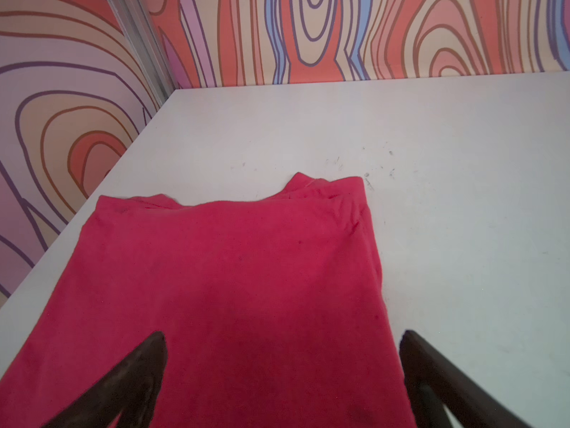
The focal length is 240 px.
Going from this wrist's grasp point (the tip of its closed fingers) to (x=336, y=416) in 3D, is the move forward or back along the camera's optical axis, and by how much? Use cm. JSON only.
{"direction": "forward", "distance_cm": 4.0}

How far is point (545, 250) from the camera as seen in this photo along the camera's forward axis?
17.9 cm

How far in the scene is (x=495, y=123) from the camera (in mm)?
273

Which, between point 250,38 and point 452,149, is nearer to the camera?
point 452,149

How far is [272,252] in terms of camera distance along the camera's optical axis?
0.645 feet

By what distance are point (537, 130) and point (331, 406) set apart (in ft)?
1.085

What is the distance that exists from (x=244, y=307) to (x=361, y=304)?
82mm

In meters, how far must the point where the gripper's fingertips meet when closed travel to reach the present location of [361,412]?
0.080

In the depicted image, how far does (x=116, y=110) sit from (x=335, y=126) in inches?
12.49

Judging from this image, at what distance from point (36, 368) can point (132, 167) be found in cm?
20.8

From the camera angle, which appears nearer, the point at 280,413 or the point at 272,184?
the point at 280,413

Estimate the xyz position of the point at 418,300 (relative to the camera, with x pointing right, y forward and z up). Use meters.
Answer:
(0.092, 0.168, -0.056)

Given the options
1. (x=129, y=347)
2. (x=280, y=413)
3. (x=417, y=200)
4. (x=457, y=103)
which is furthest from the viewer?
(x=457, y=103)

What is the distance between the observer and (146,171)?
29.0cm

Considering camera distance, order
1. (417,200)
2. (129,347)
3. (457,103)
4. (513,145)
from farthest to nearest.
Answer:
(457,103), (513,145), (417,200), (129,347)

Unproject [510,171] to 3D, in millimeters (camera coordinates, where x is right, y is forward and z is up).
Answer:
(213, 228, 38)

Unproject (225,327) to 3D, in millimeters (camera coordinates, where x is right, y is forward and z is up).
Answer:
(-42, 169, -75)

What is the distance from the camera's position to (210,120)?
347 millimetres

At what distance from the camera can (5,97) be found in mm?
230

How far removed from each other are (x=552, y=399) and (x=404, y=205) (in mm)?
137

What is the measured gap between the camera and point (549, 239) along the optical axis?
0.184 meters

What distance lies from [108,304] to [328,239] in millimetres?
180

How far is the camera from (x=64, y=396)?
15.3 cm

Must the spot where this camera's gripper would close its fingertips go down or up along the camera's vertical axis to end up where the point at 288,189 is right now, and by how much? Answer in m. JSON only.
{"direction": "up", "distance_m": 0.072}

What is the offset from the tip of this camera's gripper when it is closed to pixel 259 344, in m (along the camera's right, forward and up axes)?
(-0.015, 0.065, -0.031)

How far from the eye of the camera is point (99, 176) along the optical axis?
0.317 metres

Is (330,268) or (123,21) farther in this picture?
(123,21)
